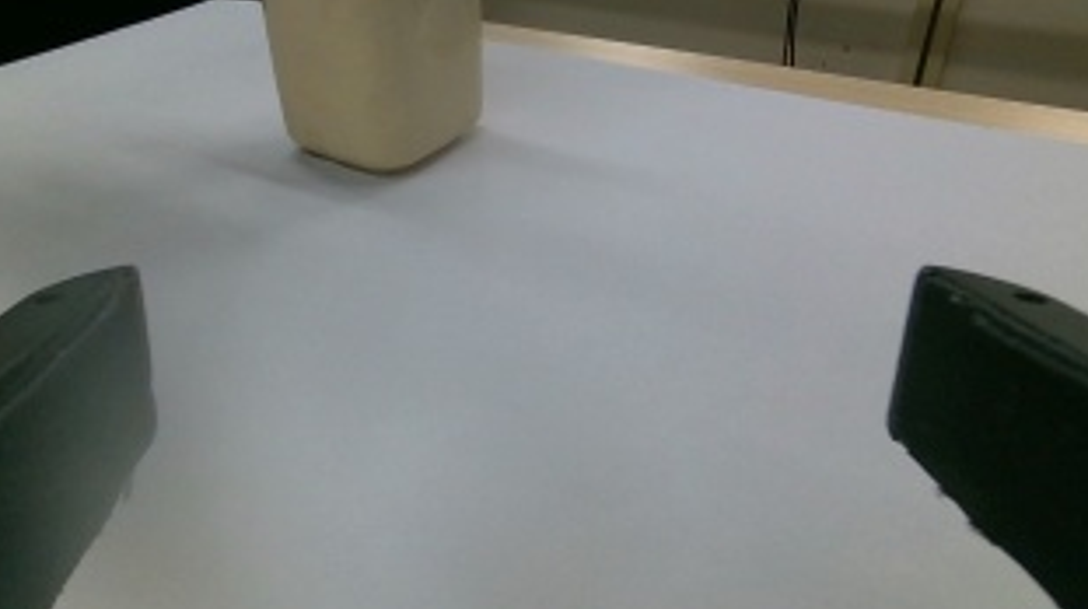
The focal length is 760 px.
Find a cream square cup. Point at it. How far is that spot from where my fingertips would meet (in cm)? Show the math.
Where the fingertips would meet: at (510, 285), depth ~ 11.2 cm
Cream square cup: at (372, 1), depth ~ 30.9 cm
Ahead = object depth - fingertip depth = 30.9 - 11.2 = 19.7 cm
Right of the fingertips ~ -4.0 cm
Down from the fingertips ~ -10.4 cm
Straight-line distance = sqrt(ahead**2 + right**2 + down**2) = sqrt(19.7**2 + (-4.0)**2 + (-10.4)**2) = 22.6 cm
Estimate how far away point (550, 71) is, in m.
0.464
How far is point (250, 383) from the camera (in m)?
0.241
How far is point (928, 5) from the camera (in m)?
1.271
